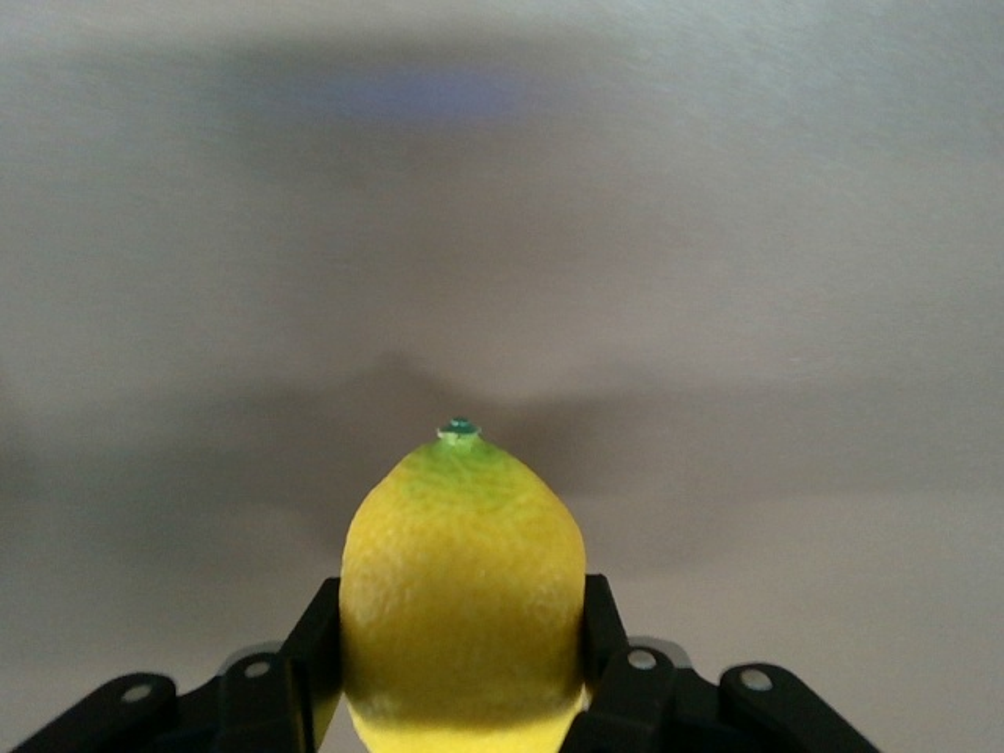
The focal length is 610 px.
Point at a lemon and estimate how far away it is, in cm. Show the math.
Pixel: (465, 556)
Opposite edges: (341, 585), (582, 585)
Size in the image = 582 − 341 = 241 px
True size ≈ 5.6 cm
Depth = focal length × true size / size in the image = 610 × 5.6 / 241 = 14.2 cm
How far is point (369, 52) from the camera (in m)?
0.153
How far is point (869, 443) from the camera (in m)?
0.202
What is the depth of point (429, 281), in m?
0.182
